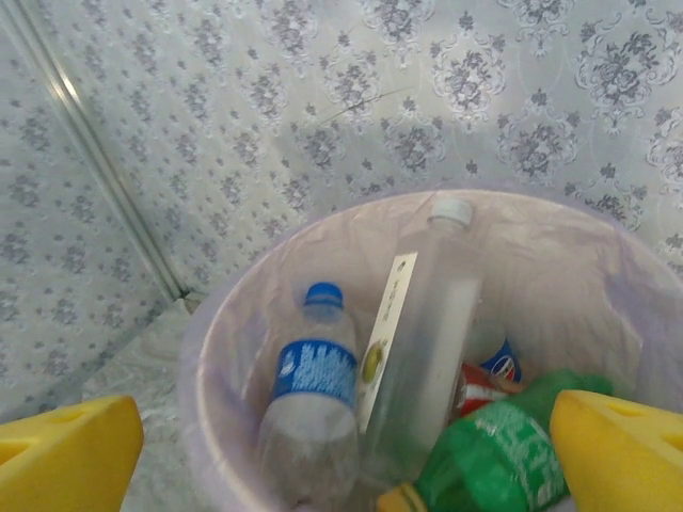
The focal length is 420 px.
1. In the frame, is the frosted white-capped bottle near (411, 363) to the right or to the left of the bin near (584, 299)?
left
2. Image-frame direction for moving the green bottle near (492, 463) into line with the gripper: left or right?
left
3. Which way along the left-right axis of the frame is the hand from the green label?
left
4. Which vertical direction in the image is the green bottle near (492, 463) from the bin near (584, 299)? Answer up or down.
down
